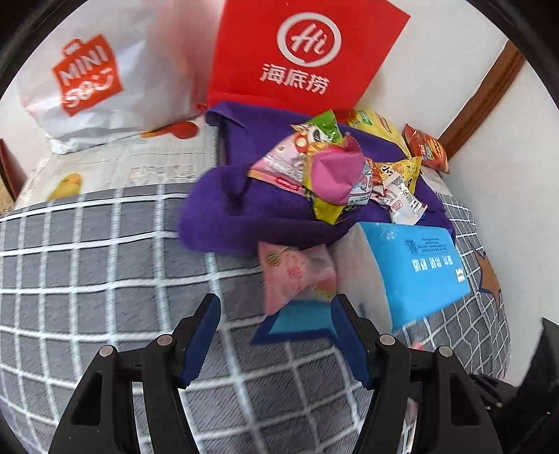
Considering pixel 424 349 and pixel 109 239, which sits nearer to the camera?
pixel 109 239

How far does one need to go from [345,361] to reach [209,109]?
0.311 meters

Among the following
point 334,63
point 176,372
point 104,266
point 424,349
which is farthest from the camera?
point 334,63

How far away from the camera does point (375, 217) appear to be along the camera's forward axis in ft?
0.787

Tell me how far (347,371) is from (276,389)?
0.062 metres

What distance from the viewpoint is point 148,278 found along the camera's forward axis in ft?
0.458

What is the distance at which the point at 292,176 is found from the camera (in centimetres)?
20.6

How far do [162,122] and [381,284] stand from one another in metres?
0.311

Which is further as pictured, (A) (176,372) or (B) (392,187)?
(B) (392,187)

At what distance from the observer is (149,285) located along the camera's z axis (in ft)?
0.452

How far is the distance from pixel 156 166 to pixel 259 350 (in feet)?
0.688

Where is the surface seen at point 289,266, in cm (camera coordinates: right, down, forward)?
(1.1, 1.7, 15.6)

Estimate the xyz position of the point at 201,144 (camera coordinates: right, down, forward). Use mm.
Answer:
(-93, -123, 238)

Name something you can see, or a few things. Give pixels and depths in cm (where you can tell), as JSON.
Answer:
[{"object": "cartoon-printed sheet", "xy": [115, 168], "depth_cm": 18.3}, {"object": "white wall", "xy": [437, 70]}]

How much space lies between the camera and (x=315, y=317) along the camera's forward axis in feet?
0.537

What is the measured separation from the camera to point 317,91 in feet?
0.818

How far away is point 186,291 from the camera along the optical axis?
147 mm

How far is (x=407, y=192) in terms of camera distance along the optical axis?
0.250m
